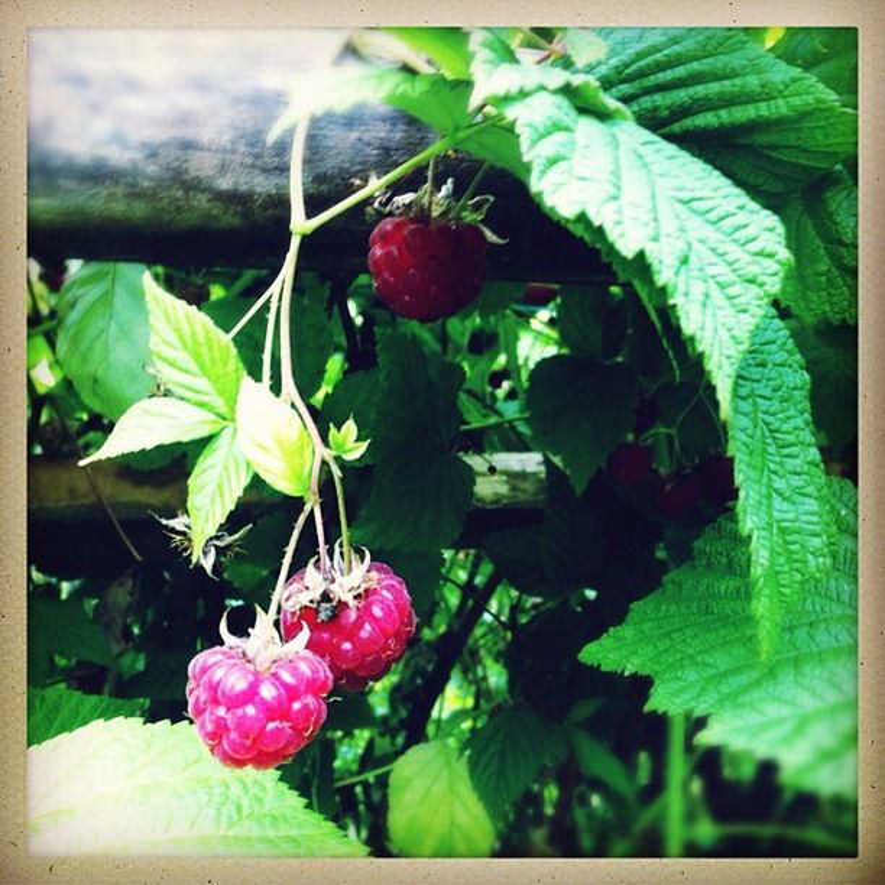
Quick check: width of the pink raspberry at (256, 704) in inches? -> 0.7
